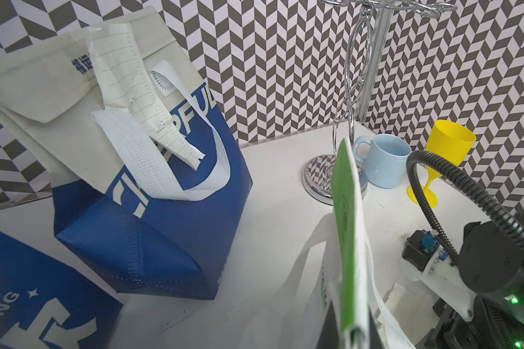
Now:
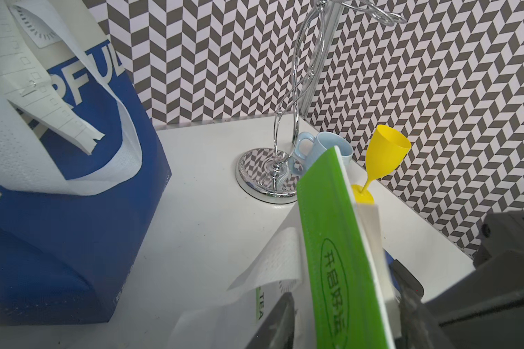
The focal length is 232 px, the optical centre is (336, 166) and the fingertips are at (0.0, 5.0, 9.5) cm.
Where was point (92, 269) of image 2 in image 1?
[202, 257]
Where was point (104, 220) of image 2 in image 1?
[207, 219]
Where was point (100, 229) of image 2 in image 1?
[205, 226]
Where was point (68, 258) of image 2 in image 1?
[187, 247]
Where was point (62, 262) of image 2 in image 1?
[184, 250]
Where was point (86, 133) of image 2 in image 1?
[194, 155]
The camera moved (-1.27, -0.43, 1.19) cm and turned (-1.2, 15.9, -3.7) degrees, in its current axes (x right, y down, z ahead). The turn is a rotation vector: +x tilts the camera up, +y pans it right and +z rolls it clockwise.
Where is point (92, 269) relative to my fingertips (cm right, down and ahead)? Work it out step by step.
Same point in image 1: (202, 257)
Lens distortion: small
Without the rotation = (202, 257) rotated by (1.2, -15.9, 3.7) degrees = (91, 260)
Shift in y = 260 − 269 = -9 px, too small to triangulate
Depth by eye ≈ 20.6 cm
Right of the camera ≈ -21.8 cm
Down from the camera ≈ 8.6 cm
Offset = (right, down, depth) − fingertips = (-21.8, 8.6, 20.6) − (0.0, 5.0, 9.5) = (-21.8, 3.6, 11.1) cm
Would closing now pinch that exact spot? no
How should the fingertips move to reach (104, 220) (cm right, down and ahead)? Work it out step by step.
Same point in image 1: (207, 219)
Lens distortion: small
Without the rotation = (207, 219) rotated by (1.2, -15.9, 3.7) degrees = (101, 213)
Shift in y = 213 − 220 = -7 px, too small to triangulate
Depth by eye ≈ 22.4 cm
Right of the camera ≈ -22.6 cm
Down from the camera ≈ 4.9 cm
Offset = (right, down, depth) − fingertips = (-22.6, 4.9, 22.4) − (0.0, 5.0, 9.5) = (-22.6, -0.1, 12.9) cm
Would closing now pinch that exact spot? no
